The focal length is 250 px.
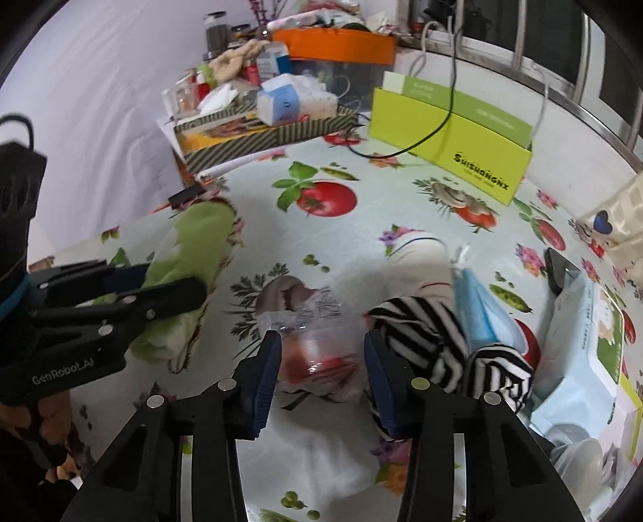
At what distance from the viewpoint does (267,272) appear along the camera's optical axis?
0.202m

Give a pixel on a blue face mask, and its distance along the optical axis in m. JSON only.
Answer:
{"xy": [482, 309], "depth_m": 0.148}

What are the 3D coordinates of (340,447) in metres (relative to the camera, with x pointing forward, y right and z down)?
(0.121, 0.012, 0.104)

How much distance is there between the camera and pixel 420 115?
29.9 centimetres

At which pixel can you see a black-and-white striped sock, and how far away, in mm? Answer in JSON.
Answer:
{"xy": [437, 341], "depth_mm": 112}

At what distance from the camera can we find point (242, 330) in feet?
0.554

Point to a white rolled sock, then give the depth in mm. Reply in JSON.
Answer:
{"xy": [418, 261], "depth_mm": 152}

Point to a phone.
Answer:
[558, 269]

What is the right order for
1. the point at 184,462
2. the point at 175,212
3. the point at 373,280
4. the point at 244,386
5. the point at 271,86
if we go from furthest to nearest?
the point at 271,86, the point at 175,212, the point at 373,280, the point at 184,462, the point at 244,386

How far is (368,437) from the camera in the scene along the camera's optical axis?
0.124m

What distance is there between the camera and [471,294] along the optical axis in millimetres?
156

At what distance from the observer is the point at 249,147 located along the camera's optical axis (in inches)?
13.22

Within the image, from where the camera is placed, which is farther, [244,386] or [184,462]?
[184,462]

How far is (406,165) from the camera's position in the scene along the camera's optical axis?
0.326 metres

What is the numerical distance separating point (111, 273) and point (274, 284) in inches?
4.94

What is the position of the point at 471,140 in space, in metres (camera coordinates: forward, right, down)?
(0.267, 0.214, -0.188)

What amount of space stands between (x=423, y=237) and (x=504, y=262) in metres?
0.133

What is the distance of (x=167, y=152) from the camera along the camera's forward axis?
778mm

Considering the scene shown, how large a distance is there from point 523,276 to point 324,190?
247 mm

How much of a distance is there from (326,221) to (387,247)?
0.213 ft
